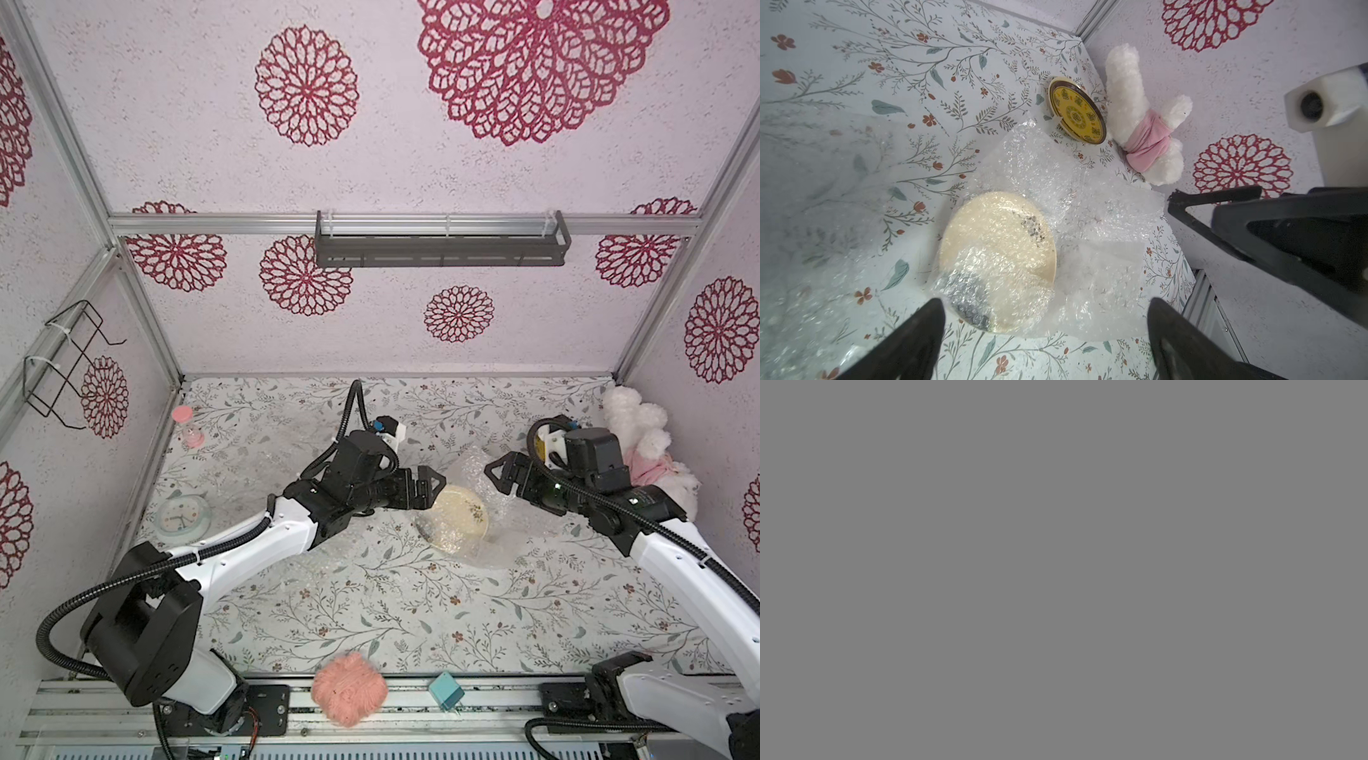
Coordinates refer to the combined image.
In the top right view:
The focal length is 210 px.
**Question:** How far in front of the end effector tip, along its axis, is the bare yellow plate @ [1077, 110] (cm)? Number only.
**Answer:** 42.5

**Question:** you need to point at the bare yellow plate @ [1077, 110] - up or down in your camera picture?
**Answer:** up

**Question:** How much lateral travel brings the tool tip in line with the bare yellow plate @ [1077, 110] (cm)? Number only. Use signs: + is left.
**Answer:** -6.2

